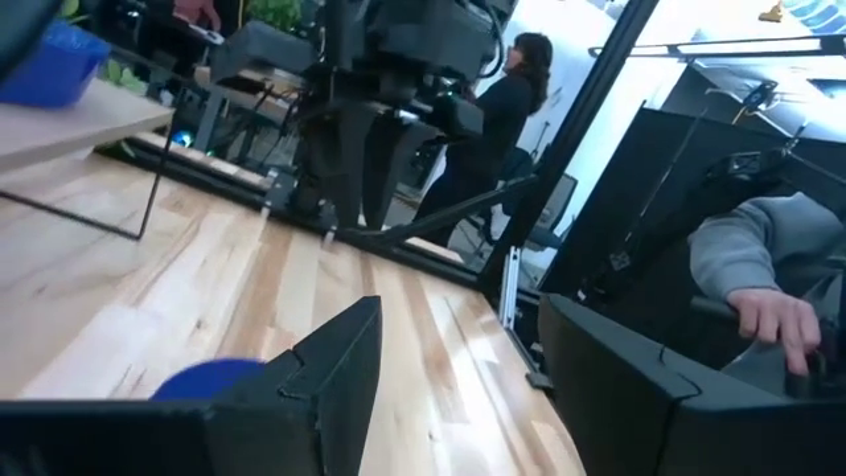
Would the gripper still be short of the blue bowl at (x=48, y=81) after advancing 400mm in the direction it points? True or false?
false

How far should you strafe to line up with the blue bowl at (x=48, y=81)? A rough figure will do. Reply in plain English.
Maybe 260mm left.

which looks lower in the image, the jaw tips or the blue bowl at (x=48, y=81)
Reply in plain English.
The jaw tips are lower in the image.

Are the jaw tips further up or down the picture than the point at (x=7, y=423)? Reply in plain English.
In the picture, the jaw tips appear further up.

